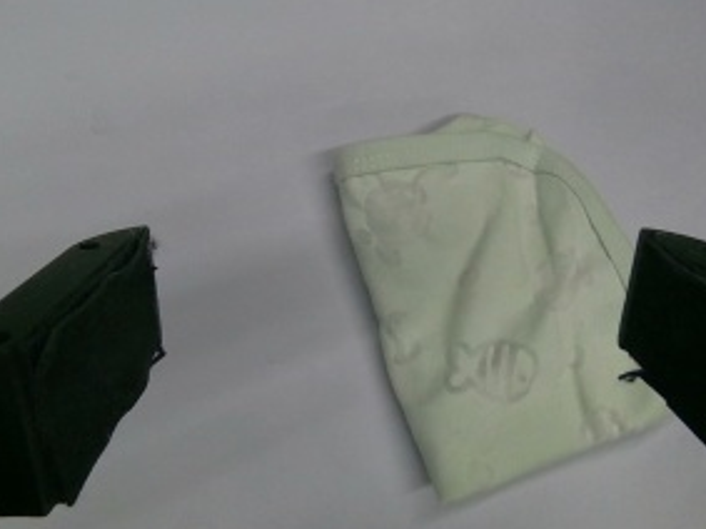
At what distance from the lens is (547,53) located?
0.840 ft

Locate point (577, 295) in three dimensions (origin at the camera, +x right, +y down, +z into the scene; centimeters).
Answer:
(8.1, 1.1, 19.5)

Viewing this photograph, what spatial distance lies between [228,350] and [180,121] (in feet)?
0.266

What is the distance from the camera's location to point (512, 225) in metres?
0.200

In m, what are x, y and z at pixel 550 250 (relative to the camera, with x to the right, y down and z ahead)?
(0.073, -0.005, 0.199)

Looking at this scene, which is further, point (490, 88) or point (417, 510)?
point (490, 88)

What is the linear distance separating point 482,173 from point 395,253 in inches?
1.90

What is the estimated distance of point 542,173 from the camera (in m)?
0.210

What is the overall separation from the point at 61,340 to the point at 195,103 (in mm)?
144

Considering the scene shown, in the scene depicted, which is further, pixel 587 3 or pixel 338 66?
pixel 587 3

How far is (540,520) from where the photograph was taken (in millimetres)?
192

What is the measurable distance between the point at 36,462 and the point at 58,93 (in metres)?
0.151

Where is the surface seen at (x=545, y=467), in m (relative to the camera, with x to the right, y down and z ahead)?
(0.070, 0.074, 0.198)

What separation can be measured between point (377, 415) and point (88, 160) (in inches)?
4.96

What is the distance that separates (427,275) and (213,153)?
8.6 cm

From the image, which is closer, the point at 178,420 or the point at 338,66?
the point at 178,420

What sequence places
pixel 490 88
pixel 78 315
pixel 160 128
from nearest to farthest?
pixel 78 315 → pixel 160 128 → pixel 490 88

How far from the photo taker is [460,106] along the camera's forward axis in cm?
23.0

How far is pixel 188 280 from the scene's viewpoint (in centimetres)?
17.4

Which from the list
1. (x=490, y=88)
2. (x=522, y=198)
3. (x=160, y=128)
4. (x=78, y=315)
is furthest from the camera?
(x=490, y=88)

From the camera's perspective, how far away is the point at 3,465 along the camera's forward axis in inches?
2.45

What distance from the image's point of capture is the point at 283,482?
16.7 cm

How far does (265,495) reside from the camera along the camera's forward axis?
0.165 m
